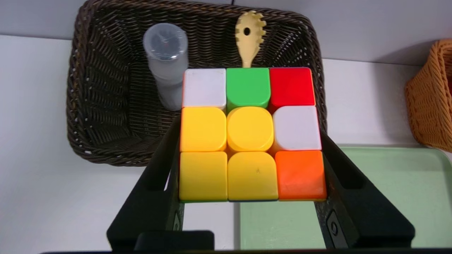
(1) I'd like to know the width of the multicoloured puzzle cube at column 249, row 134. Use inches.
Solution: 2.4 inches
(2) Tell me how far into the scene the dark basket at column 98, row 106 sits, measured from the camera. Use inches.
Solution: 11.0 inches
(3) farther from camera: the multicoloured puzzle cube at column 249, row 134 or the bottle at column 166, row 60?
Solution: the bottle
(4) Distance between the multicoloured puzzle cube at column 249, row 134 and the bottle at column 166, row 60 please
Use inches.
Solution: 5.5 inches
